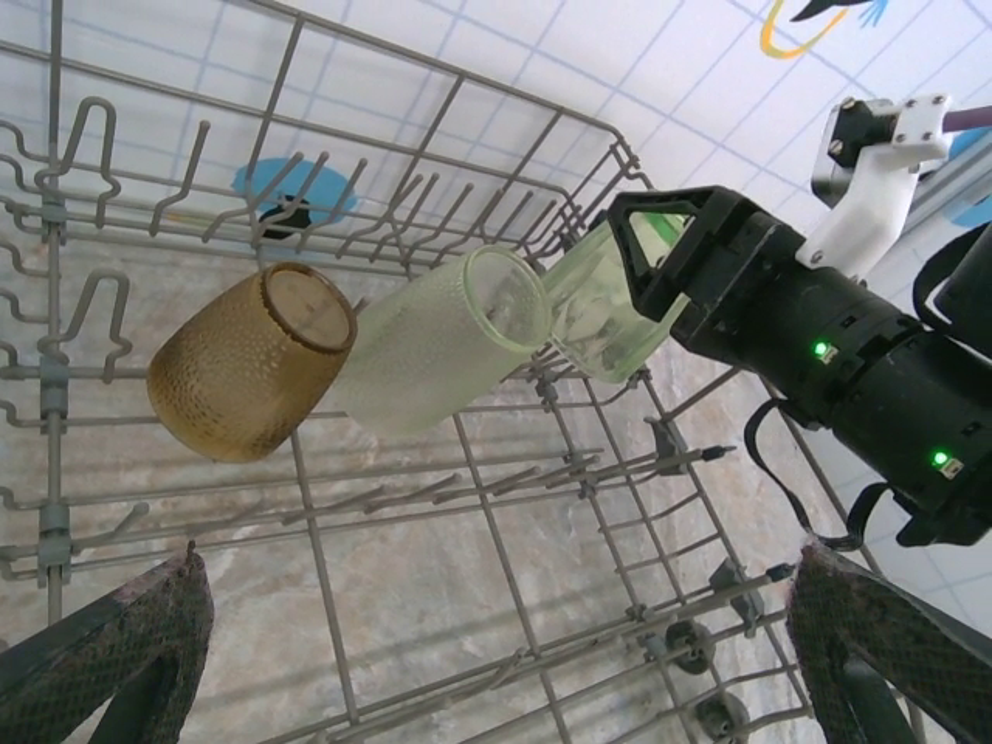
If the robot picked up the amber-brown tumbler at <250, 365>, it would carry it to the dish rack at <101, 213> by moving it to the left in the frame.
In this shot, the vertical image direction of the dish rack at <101, 213> with respect to the amber-brown tumbler at <250, 365> is up.
